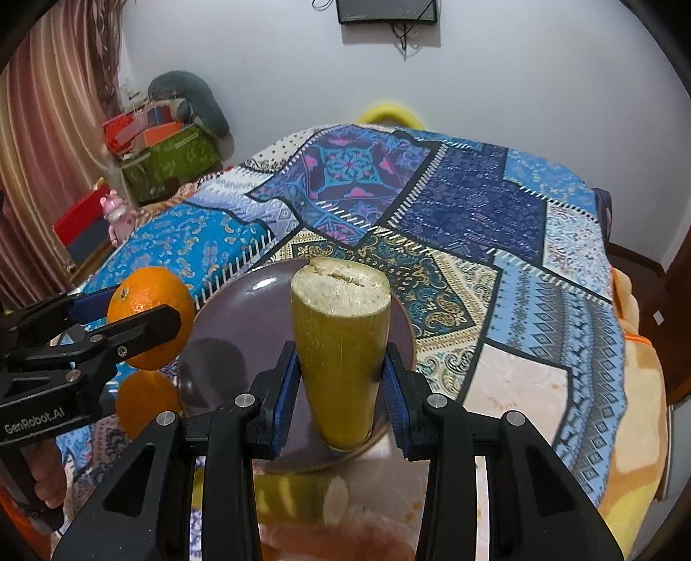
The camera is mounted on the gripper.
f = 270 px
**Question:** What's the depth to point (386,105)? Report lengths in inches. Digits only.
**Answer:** 38

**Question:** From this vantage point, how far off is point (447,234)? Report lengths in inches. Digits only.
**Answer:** 12

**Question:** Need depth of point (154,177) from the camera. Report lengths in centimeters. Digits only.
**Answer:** 105

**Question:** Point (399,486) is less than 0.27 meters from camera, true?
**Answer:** Yes

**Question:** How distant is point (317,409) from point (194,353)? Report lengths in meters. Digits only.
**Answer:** 0.15

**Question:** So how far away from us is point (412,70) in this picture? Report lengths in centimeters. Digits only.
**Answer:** 81

